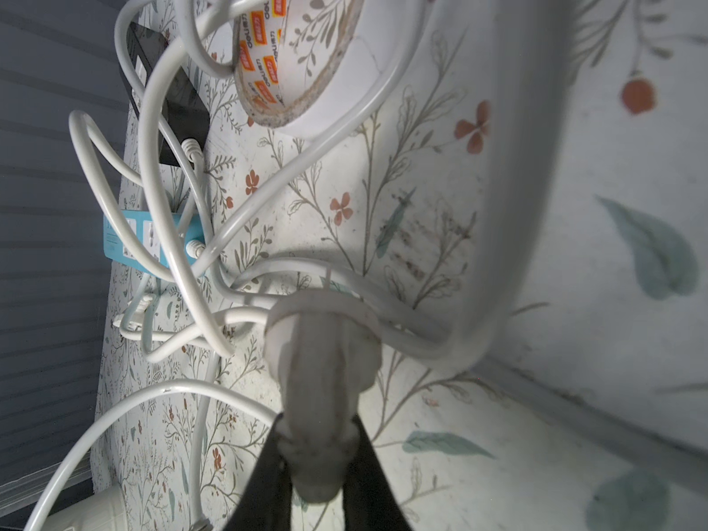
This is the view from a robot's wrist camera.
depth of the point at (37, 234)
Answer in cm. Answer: 40.4 centimeters.
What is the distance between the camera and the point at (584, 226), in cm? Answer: 8.6 centimeters.
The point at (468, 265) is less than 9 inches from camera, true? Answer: Yes.
